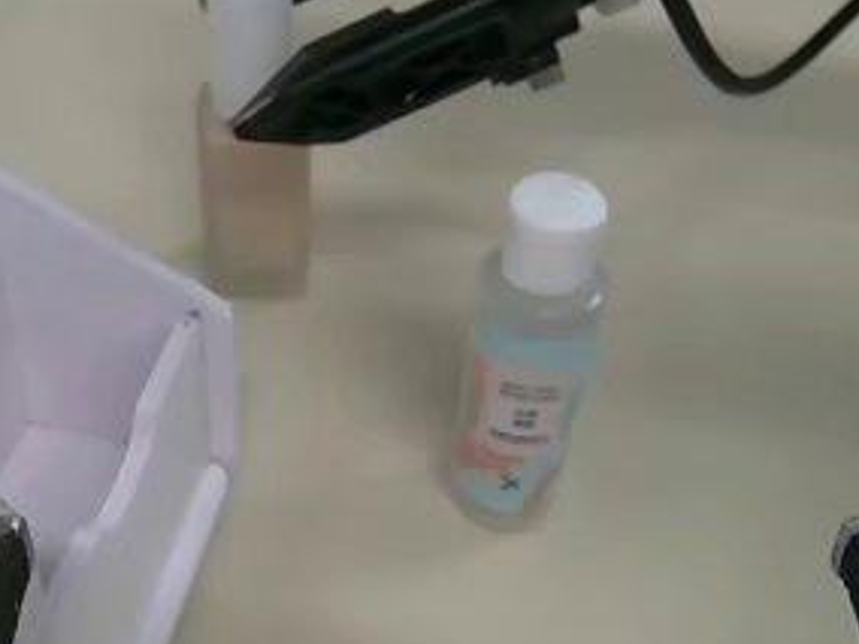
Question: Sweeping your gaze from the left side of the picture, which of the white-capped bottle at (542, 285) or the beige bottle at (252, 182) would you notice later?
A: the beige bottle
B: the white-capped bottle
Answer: B

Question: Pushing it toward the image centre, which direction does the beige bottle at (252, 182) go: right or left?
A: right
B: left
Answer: A

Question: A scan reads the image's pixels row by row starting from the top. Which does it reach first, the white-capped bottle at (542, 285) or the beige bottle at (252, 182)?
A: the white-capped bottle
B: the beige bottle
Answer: B

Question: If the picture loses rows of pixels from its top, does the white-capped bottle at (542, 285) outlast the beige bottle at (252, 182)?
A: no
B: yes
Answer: B

